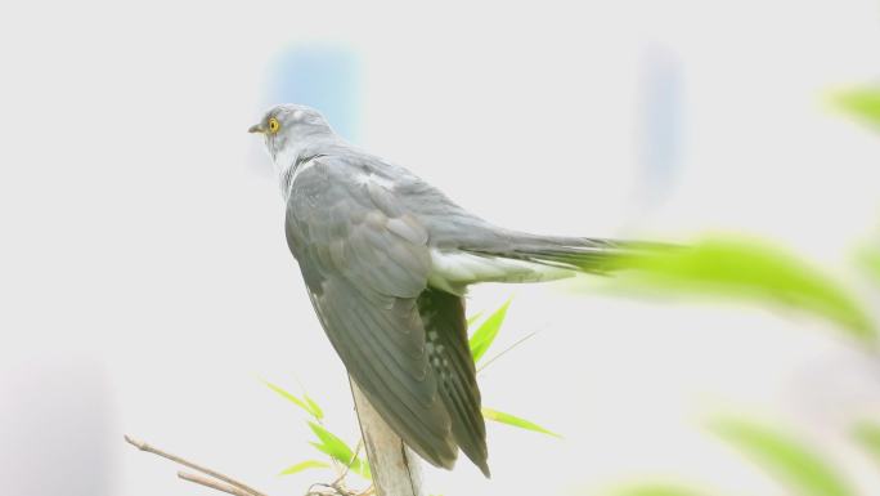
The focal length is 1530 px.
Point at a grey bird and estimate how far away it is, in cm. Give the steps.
Position in the image: (404, 278)
Endpoints: (281, 104), (485, 472)
Apparent span = sqrt((485 - 281)^2 + (472 - 104)^2) = 421 px
Real span: about 29.0 cm
Distance = focal length * real span / apparent span = 1530 * 29.0 / 421 = 105.4 cm
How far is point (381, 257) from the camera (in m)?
1.06
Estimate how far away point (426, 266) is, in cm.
105.3
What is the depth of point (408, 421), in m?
0.97
